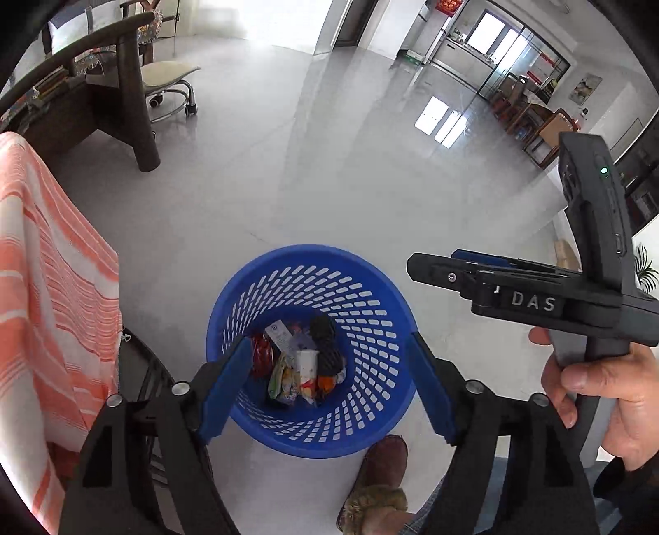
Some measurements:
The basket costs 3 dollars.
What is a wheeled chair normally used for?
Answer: Sitting on
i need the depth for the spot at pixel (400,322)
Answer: From the lens, the spot at pixel (400,322) is about 12.9 inches away.
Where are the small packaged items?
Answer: They are in the blue basket.
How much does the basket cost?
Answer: 3 dollars
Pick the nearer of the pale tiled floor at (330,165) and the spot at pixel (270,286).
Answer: For the pale tiled floor at (330,165) versus the spot at pixel (270,286), closer to the camera is the spot at pixel (270,286).
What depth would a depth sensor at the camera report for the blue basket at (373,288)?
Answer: The camera sees the blue basket at (373,288) at a depth of 13.6 inches.
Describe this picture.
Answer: A wide-angle indoor view shows a hand holding a black gripper device over a round plastic basket of small items on a shiny, pale floor.
